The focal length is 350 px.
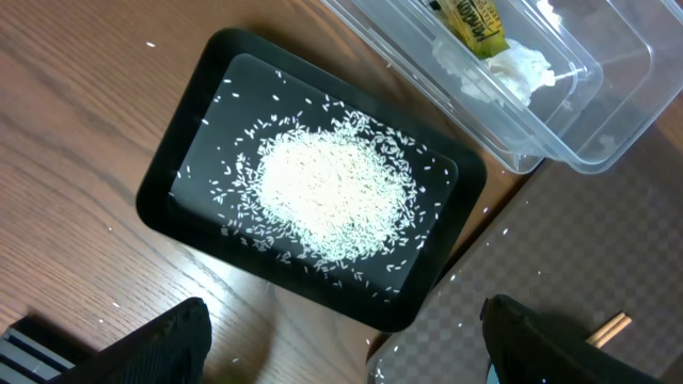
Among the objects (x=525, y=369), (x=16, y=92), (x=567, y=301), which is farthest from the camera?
(x=567, y=301)

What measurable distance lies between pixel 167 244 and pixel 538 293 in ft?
1.277

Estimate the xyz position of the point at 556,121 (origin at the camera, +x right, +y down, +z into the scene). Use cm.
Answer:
(21.8, -7.4, 35.3)

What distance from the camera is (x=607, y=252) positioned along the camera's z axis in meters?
0.375

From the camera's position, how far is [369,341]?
0.365 meters

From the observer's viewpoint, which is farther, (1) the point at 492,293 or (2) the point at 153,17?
(1) the point at 492,293

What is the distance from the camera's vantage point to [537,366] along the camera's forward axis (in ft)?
0.226

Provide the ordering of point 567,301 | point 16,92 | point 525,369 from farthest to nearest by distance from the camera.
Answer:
point 567,301
point 16,92
point 525,369

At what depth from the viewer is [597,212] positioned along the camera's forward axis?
0.369 meters

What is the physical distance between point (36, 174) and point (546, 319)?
53.6cm

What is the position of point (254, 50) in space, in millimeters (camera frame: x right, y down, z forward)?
(-83, -132, 320)

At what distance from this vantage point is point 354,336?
363mm

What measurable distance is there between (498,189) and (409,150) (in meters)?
0.104

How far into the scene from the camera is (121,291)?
0.338 meters

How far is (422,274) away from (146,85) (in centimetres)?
32.1

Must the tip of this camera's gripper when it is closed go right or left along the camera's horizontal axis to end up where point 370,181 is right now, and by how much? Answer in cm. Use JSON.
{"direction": "right", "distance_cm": 2.8}

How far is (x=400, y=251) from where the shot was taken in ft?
1.166

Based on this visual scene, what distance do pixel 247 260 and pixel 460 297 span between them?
223 millimetres

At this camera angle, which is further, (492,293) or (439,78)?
(492,293)

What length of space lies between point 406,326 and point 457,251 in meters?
0.095

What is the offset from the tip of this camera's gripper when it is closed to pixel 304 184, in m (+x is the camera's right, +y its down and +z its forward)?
(-0.037, -0.042, 0.245)

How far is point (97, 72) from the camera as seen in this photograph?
0.317m

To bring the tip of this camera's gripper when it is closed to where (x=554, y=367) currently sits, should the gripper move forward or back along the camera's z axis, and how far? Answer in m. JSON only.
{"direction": "back", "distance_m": 0.033}

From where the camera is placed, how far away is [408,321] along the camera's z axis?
329 millimetres

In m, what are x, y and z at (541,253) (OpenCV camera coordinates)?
(0.211, 0.065, 0.368)

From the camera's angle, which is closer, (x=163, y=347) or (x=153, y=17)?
(x=163, y=347)

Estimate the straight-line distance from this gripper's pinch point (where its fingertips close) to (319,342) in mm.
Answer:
293
